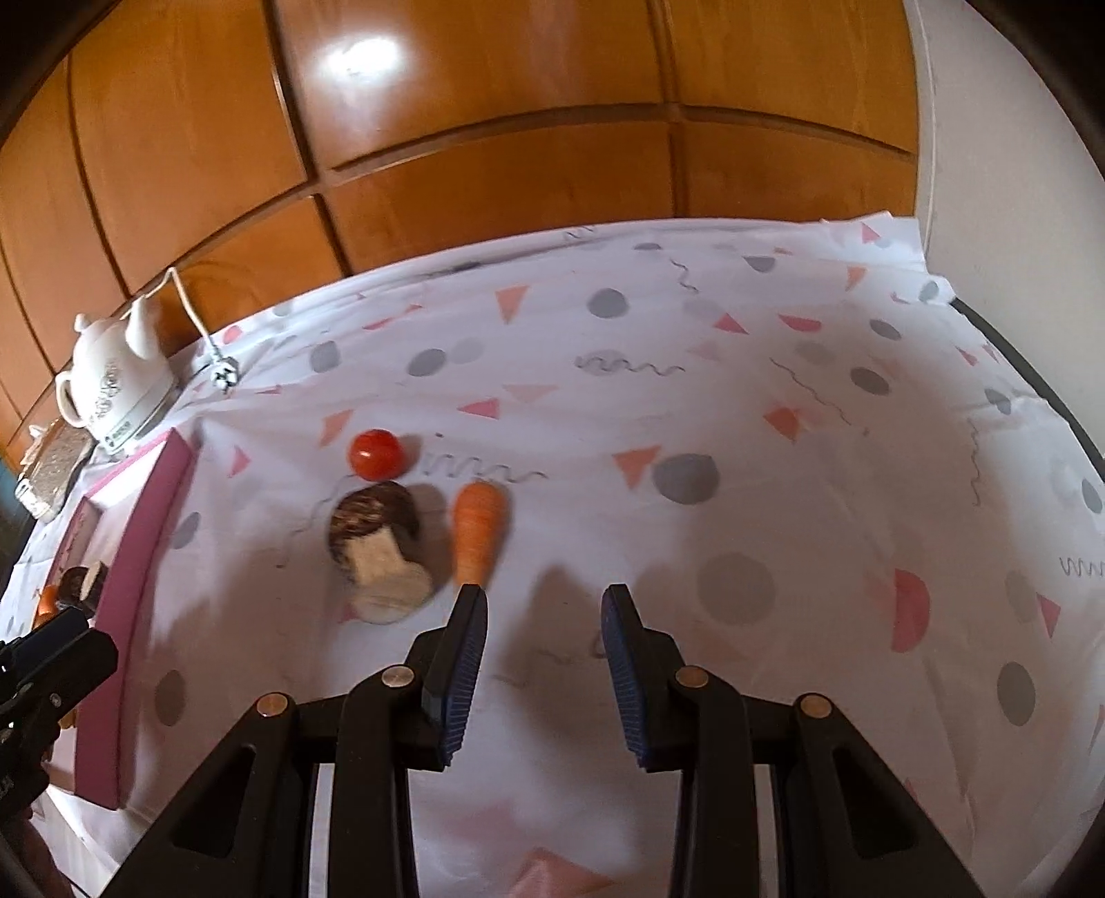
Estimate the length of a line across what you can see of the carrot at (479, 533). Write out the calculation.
Real span ≈ 2.0 cm
Endpoints: (454, 531), (502, 535)
Span in pixels = √((502 − 454)² + (535 − 531)²) = 48 px
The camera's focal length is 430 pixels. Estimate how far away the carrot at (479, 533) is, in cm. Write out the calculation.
Distance = focal length × real span / span in pixels = 430 × 2.0 / 48 = 17.9 cm
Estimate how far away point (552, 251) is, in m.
0.390
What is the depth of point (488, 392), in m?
0.253
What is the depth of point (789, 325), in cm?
26.3
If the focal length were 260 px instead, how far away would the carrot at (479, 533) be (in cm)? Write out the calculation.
Distance = focal length × real span / span in pixels = 260 × 2.0 / 48 = 10.8 cm
